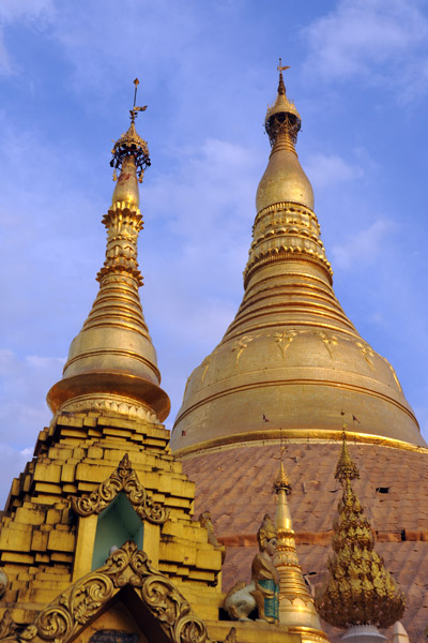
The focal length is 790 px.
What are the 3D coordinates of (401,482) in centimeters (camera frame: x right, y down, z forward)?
(351, 301, 1475)

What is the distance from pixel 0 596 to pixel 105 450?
334 centimetres

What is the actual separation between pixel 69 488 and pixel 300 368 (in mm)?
11100

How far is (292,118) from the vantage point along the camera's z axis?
31.1m

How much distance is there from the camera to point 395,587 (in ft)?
24.1

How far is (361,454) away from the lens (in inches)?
656

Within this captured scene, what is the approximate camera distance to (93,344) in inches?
555

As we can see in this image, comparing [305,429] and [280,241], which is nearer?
[305,429]

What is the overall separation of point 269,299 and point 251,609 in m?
16.0

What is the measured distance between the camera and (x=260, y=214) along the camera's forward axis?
86.6 feet

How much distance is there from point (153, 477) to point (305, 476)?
559 centimetres

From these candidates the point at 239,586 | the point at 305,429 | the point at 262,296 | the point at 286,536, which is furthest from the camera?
the point at 262,296

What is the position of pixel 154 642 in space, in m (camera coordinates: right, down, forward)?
(-0.46, 2.47, 6.09)

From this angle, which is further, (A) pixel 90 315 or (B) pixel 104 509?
(A) pixel 90 315

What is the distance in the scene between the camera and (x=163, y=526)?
9.20 meters

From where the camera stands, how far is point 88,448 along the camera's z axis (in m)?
10.5

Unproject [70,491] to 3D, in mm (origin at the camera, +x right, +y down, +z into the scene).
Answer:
(-1813, 2136, 9945)

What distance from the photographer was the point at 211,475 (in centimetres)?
1606

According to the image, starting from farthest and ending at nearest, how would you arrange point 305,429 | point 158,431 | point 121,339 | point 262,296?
point 262,296
point 305,429
point 121,339
point 158,431

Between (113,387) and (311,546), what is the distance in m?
4.12

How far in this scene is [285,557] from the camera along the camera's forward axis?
379 inches

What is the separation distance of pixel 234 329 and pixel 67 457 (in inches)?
508

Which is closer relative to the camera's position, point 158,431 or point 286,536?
point 286,536
